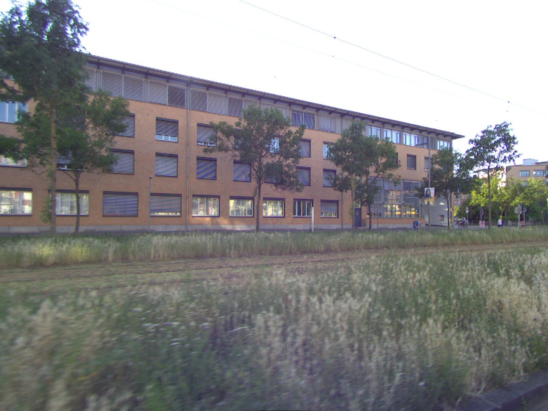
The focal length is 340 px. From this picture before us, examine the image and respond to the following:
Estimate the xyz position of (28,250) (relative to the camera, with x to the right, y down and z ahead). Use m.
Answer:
(-6.67, 1.16, 9.35)

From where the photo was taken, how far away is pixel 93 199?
28.4 metres

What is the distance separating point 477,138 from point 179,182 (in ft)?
81.5

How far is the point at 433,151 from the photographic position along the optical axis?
136ft

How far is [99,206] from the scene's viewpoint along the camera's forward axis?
28.6m

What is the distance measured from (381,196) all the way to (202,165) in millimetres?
24363

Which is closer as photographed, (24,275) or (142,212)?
(24,275)

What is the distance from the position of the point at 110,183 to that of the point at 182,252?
2109 centimetres

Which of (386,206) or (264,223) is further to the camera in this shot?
(386,206)

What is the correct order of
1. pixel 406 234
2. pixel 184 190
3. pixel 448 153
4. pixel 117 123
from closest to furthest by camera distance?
pixel 406 234
pixel 117 123
pixel 184 190
pixel 448 153

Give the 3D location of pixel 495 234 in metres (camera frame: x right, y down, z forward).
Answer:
(13.56, 1.73, 20.27)

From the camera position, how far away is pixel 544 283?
4.75m

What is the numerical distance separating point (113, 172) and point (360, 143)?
2167 cm

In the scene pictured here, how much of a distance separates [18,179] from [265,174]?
61.4 feet

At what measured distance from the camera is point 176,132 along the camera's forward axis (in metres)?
31.8

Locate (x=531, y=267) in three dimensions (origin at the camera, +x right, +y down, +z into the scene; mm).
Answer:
(4890, 1136, 6264)

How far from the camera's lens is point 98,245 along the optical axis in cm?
1032

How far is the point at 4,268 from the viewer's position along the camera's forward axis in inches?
344

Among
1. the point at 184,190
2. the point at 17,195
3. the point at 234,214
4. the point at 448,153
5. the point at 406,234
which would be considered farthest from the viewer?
the point at 448,153

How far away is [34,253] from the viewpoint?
942cm

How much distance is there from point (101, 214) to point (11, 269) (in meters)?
21.6

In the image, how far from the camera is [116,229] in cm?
2924

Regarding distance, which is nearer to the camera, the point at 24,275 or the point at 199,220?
the point at 24,275
